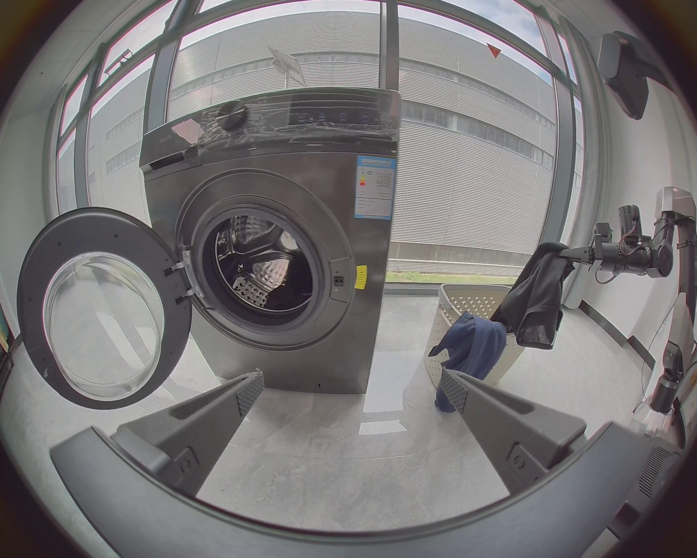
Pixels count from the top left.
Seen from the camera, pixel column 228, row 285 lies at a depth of four hundred ninety-seven millimetres.
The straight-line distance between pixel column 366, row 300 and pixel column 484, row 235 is one thousand two hundred seventy-one millimetres.
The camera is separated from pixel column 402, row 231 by one thousand one hundred sixty-five millimetres.
